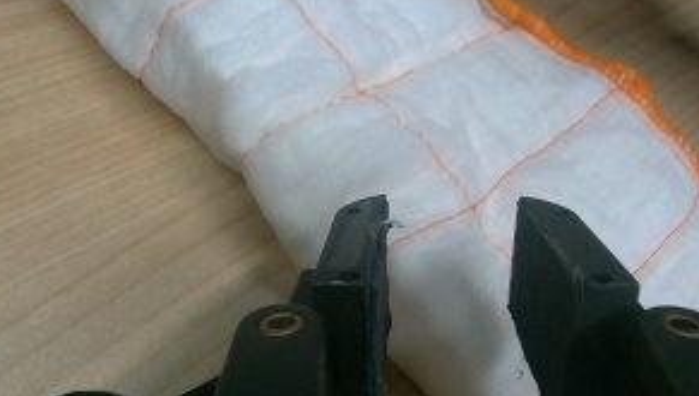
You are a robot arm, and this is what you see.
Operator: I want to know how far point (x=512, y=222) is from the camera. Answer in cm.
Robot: 13.4
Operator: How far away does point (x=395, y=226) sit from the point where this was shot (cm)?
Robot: 12.3
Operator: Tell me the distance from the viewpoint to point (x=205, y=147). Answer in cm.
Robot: 14.6
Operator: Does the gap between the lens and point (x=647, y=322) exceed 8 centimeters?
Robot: no
